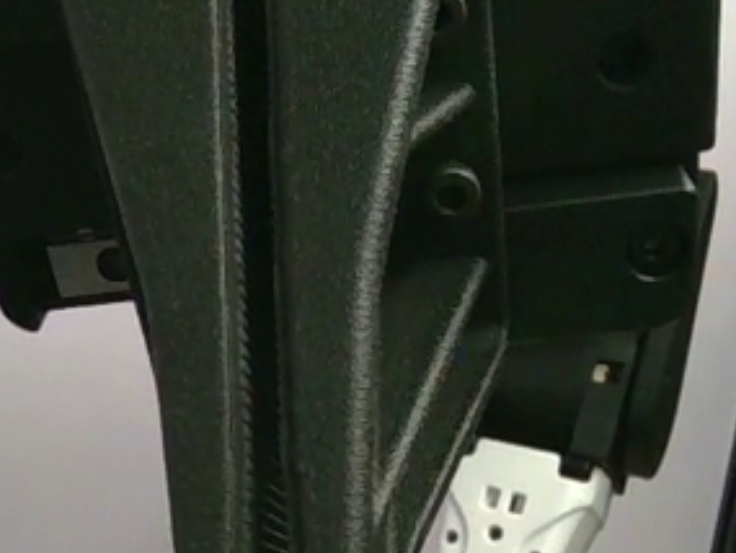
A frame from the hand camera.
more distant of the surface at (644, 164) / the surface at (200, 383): The surface at (644, 164).
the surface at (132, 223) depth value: 10.4 centimeters.
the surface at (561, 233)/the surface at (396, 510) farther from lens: The surface at (561, 233).
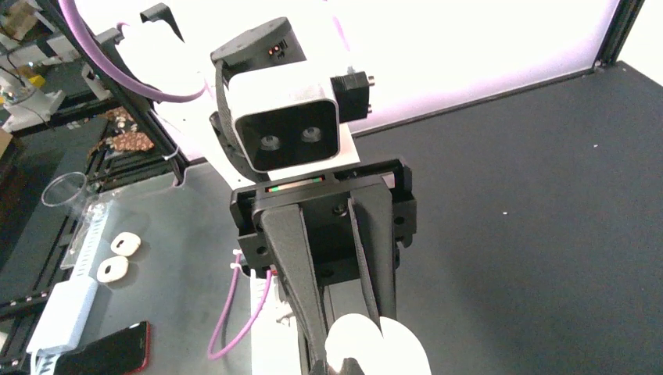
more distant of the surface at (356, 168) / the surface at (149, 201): The surface at (149, 201).
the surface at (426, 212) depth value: 58.4 centimeters.
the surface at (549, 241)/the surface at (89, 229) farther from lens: The surface at (89, 229).
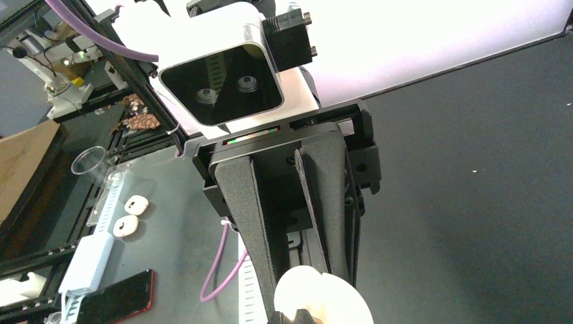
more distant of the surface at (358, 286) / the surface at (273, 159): The surface at (358, 286).
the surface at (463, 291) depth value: 39.1 centimeters.
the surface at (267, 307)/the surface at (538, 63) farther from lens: The surface at (538, 63).
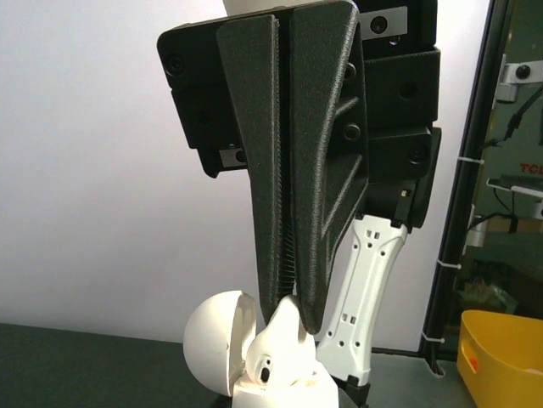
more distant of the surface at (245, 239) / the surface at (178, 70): The surface at (245, 239).
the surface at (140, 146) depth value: 71.7 centimeters.
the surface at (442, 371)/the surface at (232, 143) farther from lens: The surface at (442, 371).
